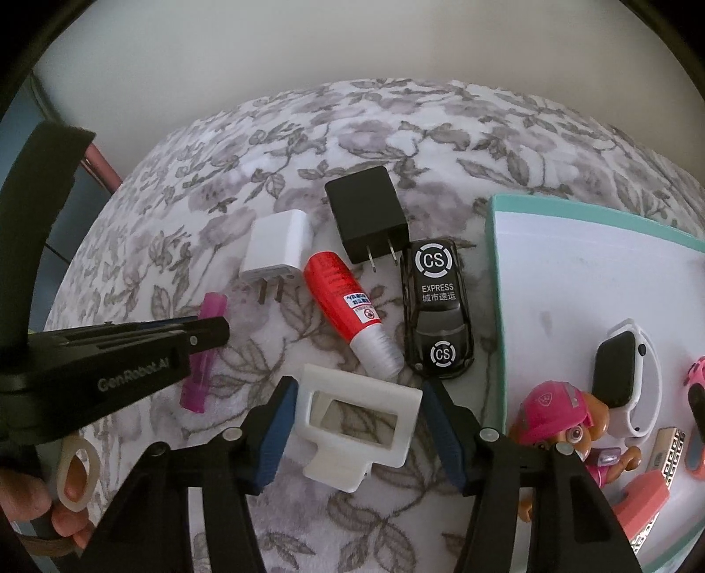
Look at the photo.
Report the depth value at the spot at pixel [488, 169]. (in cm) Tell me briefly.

From the viewpoint of this photo, the spot at pixel [488, 169] is 16.8 centimetres away.

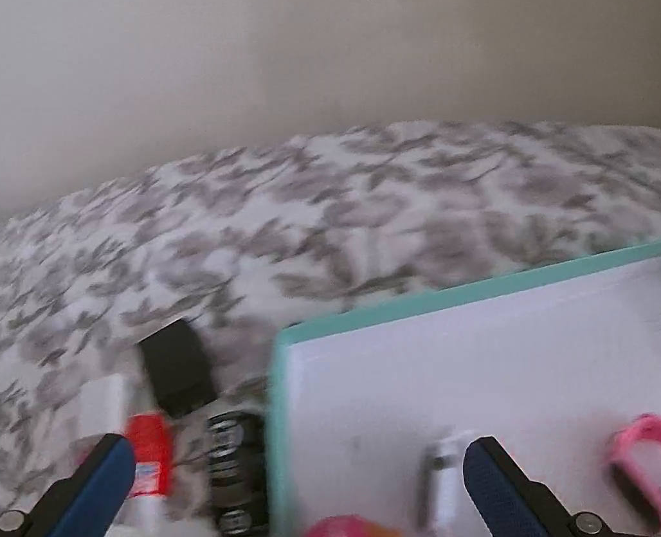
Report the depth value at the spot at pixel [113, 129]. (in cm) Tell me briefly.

From the viewpoint of this photo, the spot at pixel [113, 129] is 48.6 centimetres away.

